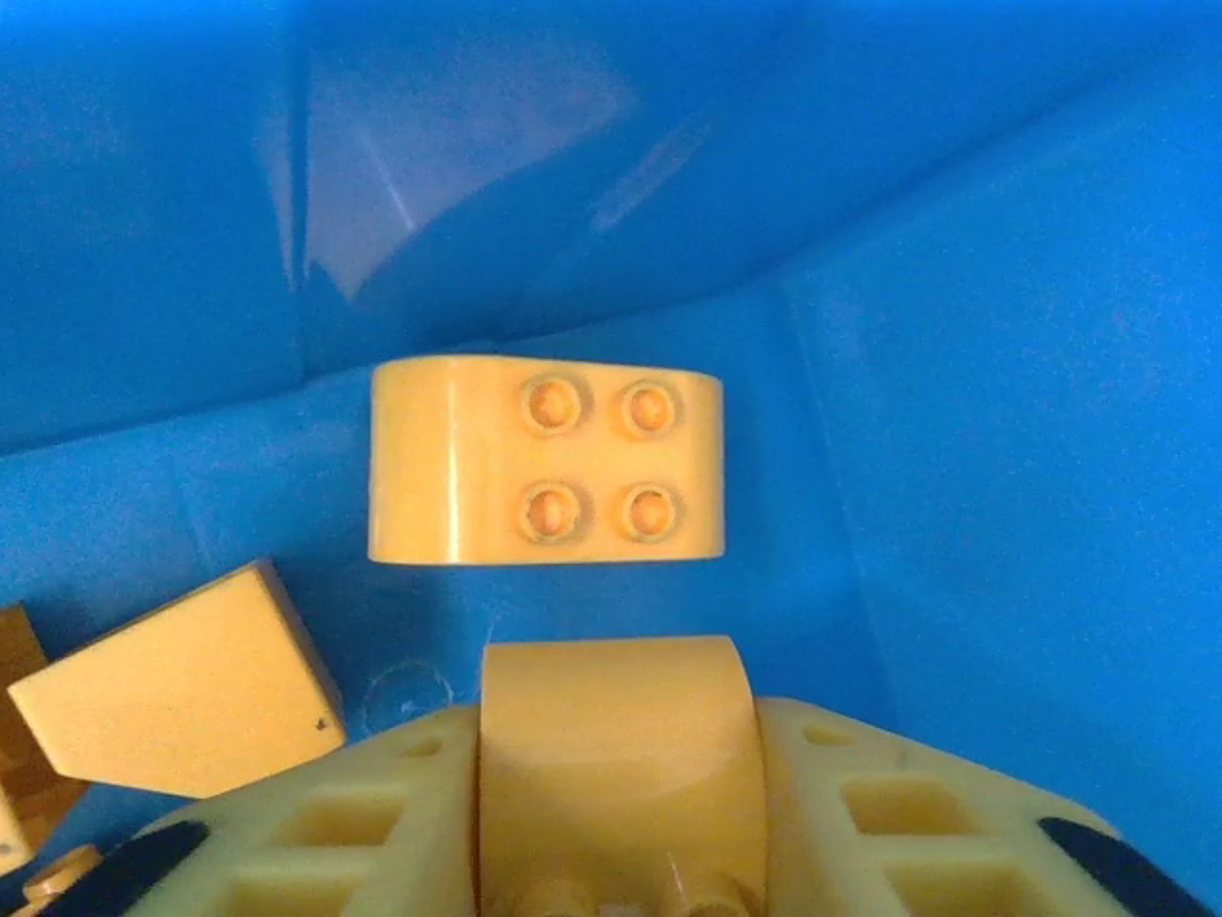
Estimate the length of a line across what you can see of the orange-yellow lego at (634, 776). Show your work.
Physical size ≈ 3.2 cm
Endpoints: (480, 776), (764, 776)
Size in the image = 764 - 480 = 284 px
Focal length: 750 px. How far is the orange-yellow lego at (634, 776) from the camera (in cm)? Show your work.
Distance = focal length · physical size / size in the image = 750 · 3.2 / 284 = 8.5 cm
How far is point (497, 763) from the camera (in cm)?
8.1
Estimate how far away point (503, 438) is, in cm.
11.3
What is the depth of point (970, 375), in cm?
13.6
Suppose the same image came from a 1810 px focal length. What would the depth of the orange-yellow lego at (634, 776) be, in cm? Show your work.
Distance = focal length · physical size / size in the image = 1810 · 3.2 / 284 = 20.4 cm
